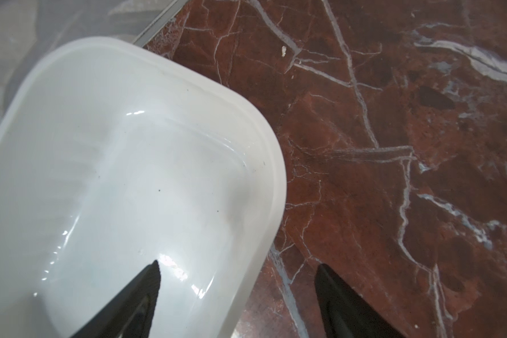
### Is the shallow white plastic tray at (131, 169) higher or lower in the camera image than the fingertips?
Higher.

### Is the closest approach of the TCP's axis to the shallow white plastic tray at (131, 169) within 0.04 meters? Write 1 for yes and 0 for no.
0

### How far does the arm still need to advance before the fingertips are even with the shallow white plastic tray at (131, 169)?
~8.8 centimeters.

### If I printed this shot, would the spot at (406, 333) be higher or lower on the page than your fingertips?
Lower.

